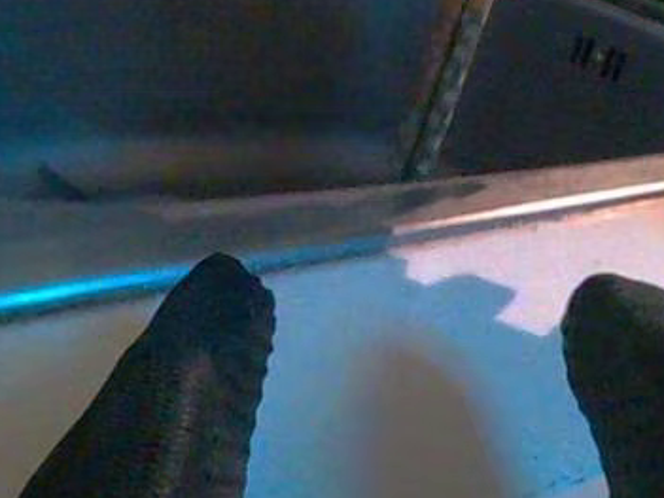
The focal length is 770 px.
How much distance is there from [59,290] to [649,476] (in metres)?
0.09

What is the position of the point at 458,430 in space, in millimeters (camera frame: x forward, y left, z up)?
(113, -19, -27)

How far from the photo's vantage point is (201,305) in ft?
0.28

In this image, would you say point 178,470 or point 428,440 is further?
point 428,440

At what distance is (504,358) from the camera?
0.13 m

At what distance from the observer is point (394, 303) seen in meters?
0.14

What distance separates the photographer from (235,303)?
8.9 centimetres

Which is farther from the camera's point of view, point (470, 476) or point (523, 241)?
point (523, 241)

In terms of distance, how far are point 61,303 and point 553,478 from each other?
0.08 metres

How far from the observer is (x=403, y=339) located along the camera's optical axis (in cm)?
12.7

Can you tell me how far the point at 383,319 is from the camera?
0.13 meters

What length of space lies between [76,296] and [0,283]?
0.038ft

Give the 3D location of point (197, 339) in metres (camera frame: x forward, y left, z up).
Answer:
(0.079, 0.014, -0.010)

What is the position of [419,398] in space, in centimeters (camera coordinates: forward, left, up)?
(11.7, -1.4, -2.3)

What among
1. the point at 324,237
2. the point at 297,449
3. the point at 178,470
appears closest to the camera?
the point at 178,470

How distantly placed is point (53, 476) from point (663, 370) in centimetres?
5.8

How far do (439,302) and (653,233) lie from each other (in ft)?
0.24

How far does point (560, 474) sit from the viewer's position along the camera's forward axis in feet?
0.37

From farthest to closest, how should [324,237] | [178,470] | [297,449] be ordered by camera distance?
[324,237]
[297,449]
[178,470]

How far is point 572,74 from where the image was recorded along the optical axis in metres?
0.51

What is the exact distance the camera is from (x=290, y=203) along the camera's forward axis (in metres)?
0.16

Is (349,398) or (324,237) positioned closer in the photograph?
(349,398)

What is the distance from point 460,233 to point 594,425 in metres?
0.08
